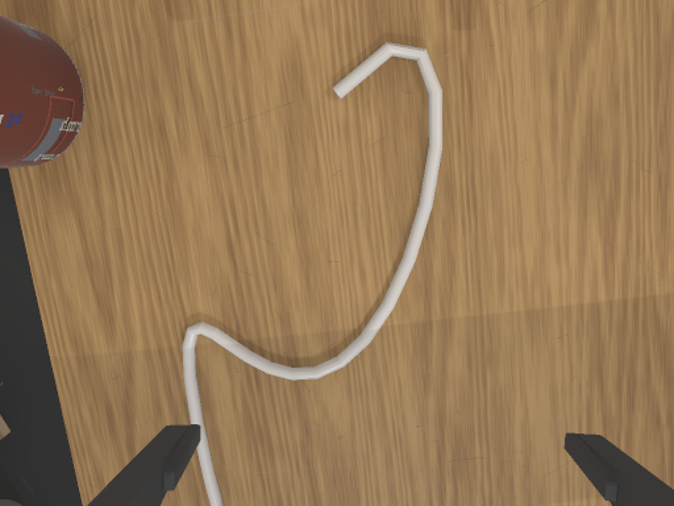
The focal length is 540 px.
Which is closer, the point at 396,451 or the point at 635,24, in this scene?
the point at 635,24

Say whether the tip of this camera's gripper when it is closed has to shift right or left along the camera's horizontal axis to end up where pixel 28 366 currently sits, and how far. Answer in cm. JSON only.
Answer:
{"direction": "left", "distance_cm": 14.5}

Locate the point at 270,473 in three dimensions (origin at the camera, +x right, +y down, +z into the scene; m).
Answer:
(-0.029, 0.098, 0.239)

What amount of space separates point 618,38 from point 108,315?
0.229 metres

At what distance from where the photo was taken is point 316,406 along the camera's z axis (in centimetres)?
23.2

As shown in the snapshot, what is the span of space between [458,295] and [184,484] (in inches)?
5.80

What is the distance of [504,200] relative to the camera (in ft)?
0.698

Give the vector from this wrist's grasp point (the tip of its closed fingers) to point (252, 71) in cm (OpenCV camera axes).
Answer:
(-4.3, -11.2, 8.1)

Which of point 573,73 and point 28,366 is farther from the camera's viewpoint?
point 28,366

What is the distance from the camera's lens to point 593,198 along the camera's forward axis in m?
0.211

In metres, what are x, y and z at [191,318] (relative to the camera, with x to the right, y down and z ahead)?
(-0.061, 0.027, 0.227)

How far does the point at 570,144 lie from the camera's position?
8.18 inches

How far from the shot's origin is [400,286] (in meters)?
0.216

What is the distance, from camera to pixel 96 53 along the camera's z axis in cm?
20.8

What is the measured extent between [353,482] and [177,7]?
8.21 inches

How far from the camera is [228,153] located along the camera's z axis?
213 millimetres

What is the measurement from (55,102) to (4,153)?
25 mm

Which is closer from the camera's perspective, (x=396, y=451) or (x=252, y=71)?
(x=252, y=71)

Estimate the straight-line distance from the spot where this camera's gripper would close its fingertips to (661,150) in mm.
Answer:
162

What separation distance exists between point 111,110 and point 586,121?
184mm

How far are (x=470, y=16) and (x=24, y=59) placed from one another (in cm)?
15.4

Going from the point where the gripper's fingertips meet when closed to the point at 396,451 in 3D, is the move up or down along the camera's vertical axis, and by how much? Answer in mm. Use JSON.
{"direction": "down", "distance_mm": 43}

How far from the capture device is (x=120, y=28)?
206 mm

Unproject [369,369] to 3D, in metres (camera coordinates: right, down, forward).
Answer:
(0.014, 0.049, 0.228)

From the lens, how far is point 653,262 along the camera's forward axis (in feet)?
0.706
